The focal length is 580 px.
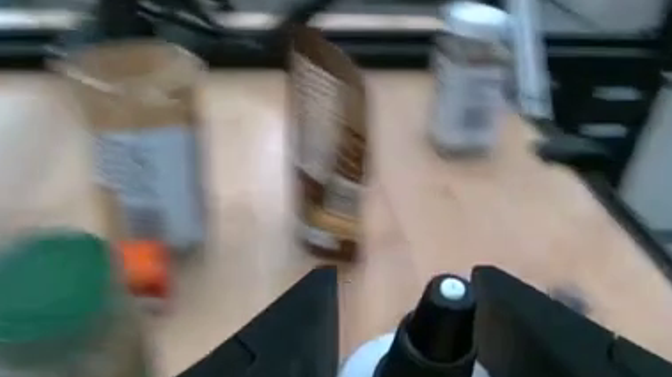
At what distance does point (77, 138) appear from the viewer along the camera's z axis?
442 millimetres

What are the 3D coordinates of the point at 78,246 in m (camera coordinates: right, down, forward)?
(-0.075, 0.017, 0.169)

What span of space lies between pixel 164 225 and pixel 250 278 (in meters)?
0.06

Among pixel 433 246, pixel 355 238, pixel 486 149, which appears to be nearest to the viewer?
pixel 355 238

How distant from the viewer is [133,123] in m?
0.27

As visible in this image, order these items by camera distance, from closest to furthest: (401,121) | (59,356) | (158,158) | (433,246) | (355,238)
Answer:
(59,356)
(158,158)
(355,238)
(433,246)
(401,121)

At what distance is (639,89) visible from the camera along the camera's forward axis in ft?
2.06

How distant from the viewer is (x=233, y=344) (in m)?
0.07

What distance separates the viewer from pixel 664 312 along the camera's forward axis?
0.31 m

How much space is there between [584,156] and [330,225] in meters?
0.24

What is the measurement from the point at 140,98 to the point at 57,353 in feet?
0.48

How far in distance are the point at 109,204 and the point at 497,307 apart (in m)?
0.25

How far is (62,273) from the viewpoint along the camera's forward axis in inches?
6.30

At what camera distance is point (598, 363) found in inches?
2.59

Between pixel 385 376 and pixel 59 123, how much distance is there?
447mm

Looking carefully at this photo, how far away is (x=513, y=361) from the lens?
0.270 ft

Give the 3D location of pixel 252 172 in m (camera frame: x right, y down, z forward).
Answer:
(-0.059, -0.011, 0.412)

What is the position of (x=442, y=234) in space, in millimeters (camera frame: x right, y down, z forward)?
(67, 29, 361)

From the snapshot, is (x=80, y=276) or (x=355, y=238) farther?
(x=355, y=238)

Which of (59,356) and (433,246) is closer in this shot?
(59,356)

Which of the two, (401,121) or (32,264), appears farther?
(401,121)

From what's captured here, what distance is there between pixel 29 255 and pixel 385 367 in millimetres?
126

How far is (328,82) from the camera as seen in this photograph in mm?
293
